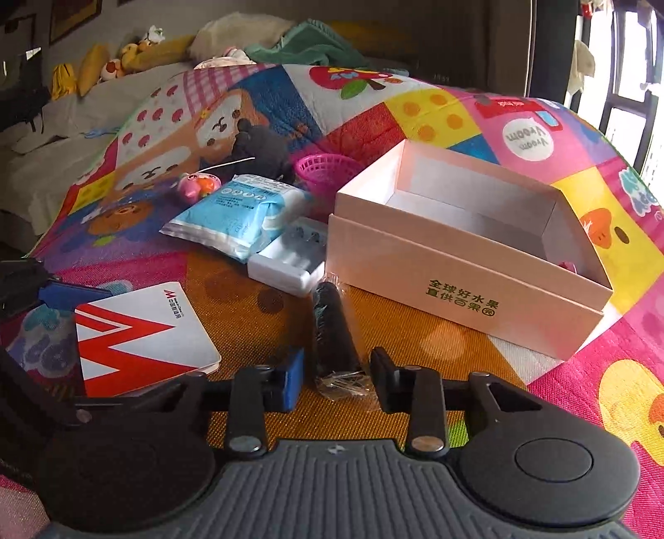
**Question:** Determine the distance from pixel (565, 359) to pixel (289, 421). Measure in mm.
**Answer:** 194 millimeters

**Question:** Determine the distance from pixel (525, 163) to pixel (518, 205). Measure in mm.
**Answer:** 82 millimeters

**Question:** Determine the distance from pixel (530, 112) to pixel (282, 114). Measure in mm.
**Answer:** 385 millimeters

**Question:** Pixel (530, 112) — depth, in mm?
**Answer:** 350 millimeters

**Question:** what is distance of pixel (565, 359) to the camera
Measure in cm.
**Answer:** 17.5 centimeters

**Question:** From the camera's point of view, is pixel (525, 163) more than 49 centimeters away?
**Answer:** no

